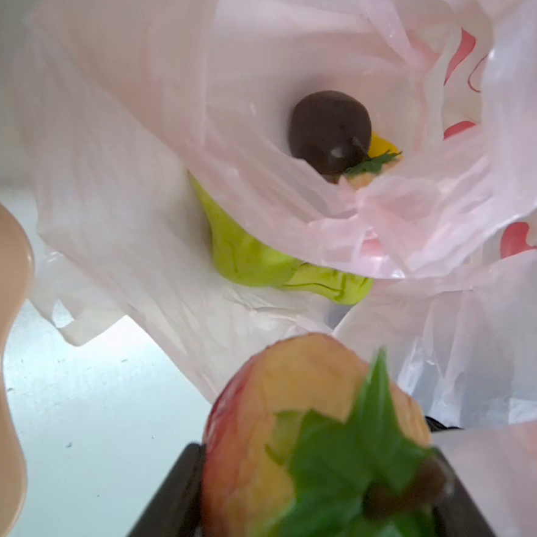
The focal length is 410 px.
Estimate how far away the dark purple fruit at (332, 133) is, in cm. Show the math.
Physical size ≈ 6.4 cm
Edge pixels: (294, 106), (367, 158)
Apparent size = √((367 - 294)² + (158 - 106)²) = 90 px
Distance from the camera = focal length · physical size / apparent size = 410 · 6.4 / 90 = 29.2 cm
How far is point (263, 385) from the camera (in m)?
0.074
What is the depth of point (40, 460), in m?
0.219
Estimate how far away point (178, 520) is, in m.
0.064
